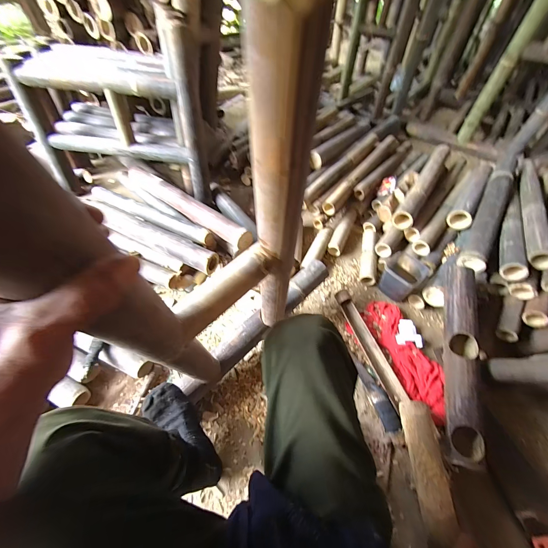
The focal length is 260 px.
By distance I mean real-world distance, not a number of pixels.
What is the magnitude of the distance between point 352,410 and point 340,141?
3.962 ft

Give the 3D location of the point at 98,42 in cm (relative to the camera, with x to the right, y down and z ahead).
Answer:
(-77.6, -102.7, 117.0)

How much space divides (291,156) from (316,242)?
77.0cm

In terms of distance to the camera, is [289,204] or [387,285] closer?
[289,204]

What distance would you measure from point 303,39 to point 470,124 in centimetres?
165.4

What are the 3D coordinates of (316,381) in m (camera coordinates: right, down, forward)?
(0.061, 0.152, 0.373)

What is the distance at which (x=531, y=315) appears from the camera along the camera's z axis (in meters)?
0.708

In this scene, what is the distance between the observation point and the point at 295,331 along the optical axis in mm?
396

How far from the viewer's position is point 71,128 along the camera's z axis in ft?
3.750

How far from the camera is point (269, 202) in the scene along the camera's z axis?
12.07 inches

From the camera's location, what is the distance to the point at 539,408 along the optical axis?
0.675 metres

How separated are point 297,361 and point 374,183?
38.88 inches

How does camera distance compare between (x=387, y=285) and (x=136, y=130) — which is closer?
(x=387, y=285)

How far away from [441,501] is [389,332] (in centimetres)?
39.9

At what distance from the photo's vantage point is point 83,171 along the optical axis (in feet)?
4.005

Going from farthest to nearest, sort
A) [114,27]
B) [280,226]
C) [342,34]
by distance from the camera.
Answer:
1. [342,34]
2. [114,27]
3. [280,226]

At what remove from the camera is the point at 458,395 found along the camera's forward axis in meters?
0.625

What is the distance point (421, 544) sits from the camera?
540 millimetres

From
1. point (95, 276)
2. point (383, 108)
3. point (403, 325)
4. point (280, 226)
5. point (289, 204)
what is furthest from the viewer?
point (383, 108)

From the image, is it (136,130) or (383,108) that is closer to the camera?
(136,130)

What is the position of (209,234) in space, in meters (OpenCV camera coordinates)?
(-0.234, -0.143, 0.955)

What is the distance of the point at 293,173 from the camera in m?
0.266

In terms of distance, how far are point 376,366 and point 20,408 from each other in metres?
0.765
